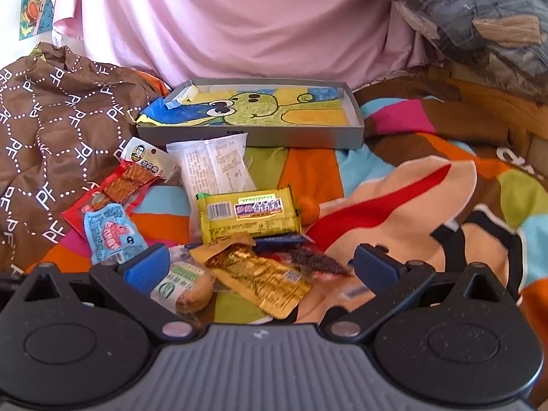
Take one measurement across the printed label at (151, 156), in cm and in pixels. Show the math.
True size ≈ 3.3 cm
Opposite edges: (146, 169), (156, 147)
Apparent size = √((156 - 146)² + (169 - 147)²) = 24 px
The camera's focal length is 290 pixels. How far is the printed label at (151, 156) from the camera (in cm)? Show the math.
Depth = focal length · true size / apparent size = 290 · 3.3 / 24 = 39.9 cm
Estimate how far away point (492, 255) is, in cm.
18.1
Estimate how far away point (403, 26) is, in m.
0.565
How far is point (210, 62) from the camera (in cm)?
60.0
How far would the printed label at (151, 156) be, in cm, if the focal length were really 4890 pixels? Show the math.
Depth = focal length · true size / apparent size = 4890 · 3.3 / 24 = 672.4 cm
